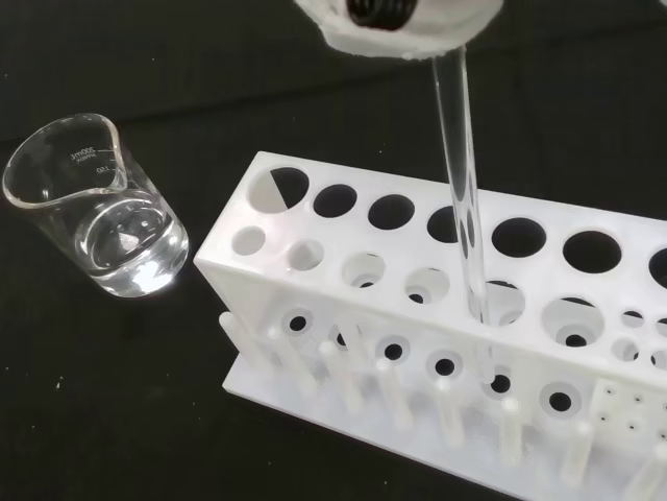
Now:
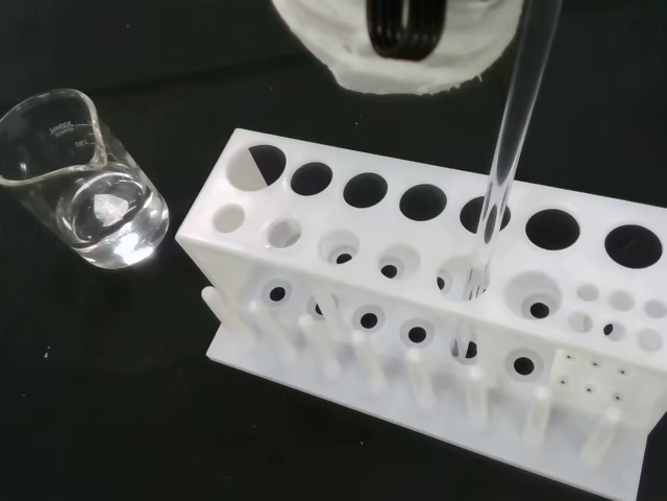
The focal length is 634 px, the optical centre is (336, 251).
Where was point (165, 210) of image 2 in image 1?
[185, 239]
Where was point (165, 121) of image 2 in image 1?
[187, 151]
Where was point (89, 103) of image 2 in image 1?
[111, 129]
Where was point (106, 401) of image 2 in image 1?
[118, 434]
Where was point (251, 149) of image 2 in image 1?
[273, 172]
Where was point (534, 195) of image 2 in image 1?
[570, 216]
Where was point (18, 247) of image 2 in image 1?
[36, 276]
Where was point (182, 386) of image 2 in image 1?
[197, 419]
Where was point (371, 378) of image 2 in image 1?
[396, 412]
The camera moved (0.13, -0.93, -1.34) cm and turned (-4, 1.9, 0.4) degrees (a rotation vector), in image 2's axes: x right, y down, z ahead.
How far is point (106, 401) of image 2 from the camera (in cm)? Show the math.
Same point in image 1: (118, 434)
Lens distortion: small
Corrected for the turn = (118, 434) rotated by (4, -1.9, -0.4) degrees = (99, 390)
Disparity in y = 390 - 401 = -11 px
Pixels from centre = 390 - 251 = 139 px
Depth = (focal length * move down - pixels from centre * move ahead) / disparity = (634 * (-0.93) - 139 * (-1.34)) / (-11) = (-589.62 - (-186.26)) / (-11) = -403.36 / (-11) = 36.7 cm
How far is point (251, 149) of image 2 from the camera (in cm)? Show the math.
Same point in image 1: (273, 172)
Lens distortion: small
Corrected for the turn = (273, 172) rotated by (4, -1.9, -0.4) degrees = (250, 127)
Disparity in y = 127 - 149 = -22 px
Pixels from centre = 127 - 251 = -124 px
Depth = (focal length * move down - pixels from centre * move ahead) / disparity = (634 * (-0.93) - (-124) * (-1.34)) / (-22) = (-589.62 - 166.16) / (-22) = -755.78 / (-22) = 34.4 cm
